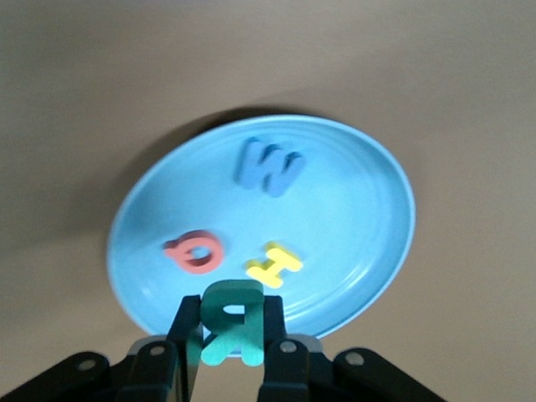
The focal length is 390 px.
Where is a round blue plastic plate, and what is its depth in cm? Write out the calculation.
Pixel: (346, 216)
Endpoints: (114, 222), (413, 227)
Apparent span = sqrt((413 - 114)**2 + (227 - 222)**2) = 299 px
Real span ~ 18.8 cm
Depth = focal length * real span / apparent span = 390 * 18.8 / 299 = 24.5 cm
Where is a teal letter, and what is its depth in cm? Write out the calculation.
Pixel: (233, 331)
Endpoints: (232, 280), (232, 352)
Apparent span = 352 - 280 = 72 px
Real span ~ 2.9 cm
Depth = focal length * real span / apparent span = 390 * 2.9 / 72 = 15.7 cm
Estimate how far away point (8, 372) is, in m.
0.293
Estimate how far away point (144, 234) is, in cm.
24.0
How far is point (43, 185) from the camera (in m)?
0.222
